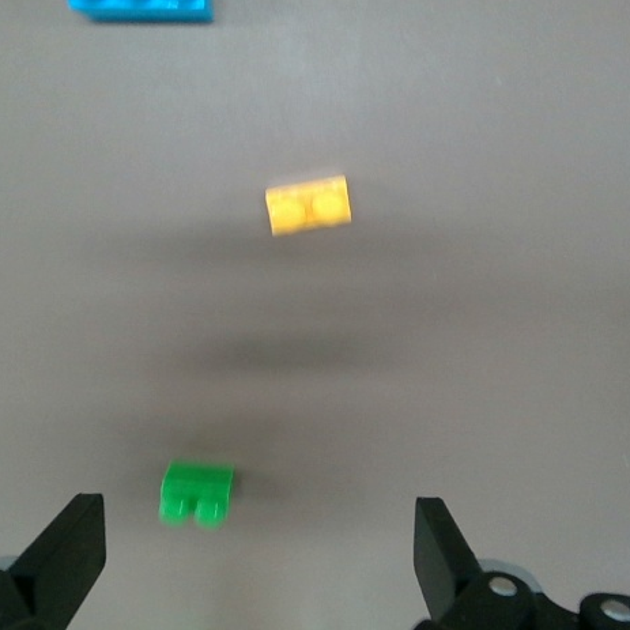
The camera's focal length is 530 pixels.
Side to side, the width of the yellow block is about 4 centimetres.
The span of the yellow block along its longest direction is 6 centimetres.
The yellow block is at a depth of 42 centimetres.
